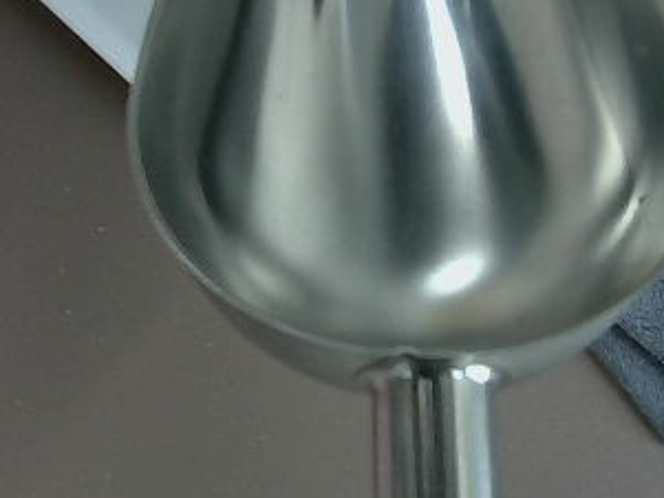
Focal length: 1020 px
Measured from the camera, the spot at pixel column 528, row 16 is 15.9 cm away.
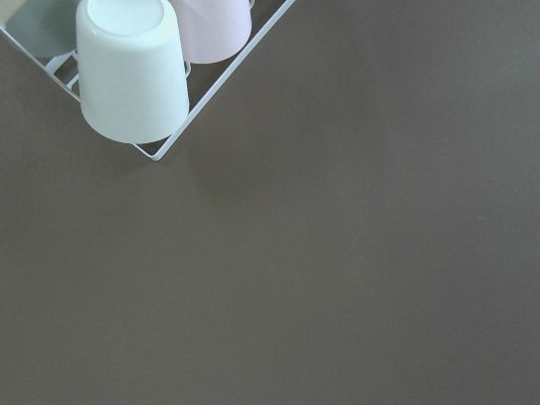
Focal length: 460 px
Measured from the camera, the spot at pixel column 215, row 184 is 42.5 cm away.
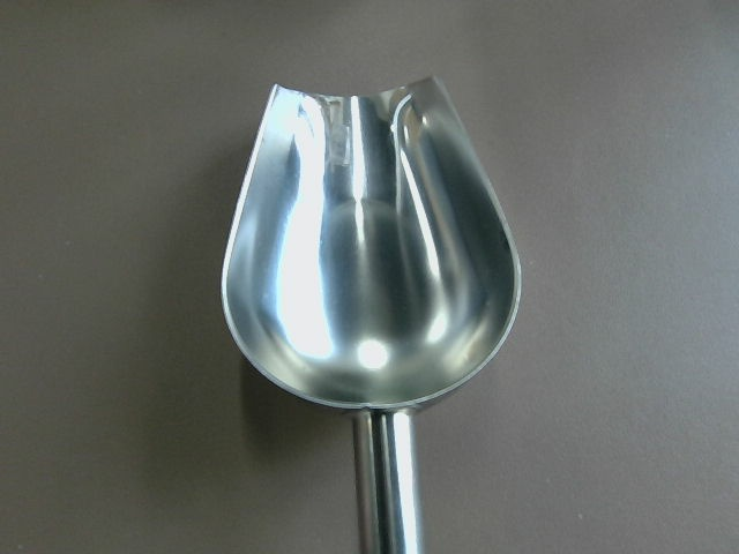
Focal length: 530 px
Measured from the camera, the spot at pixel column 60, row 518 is 18.9 cm away.
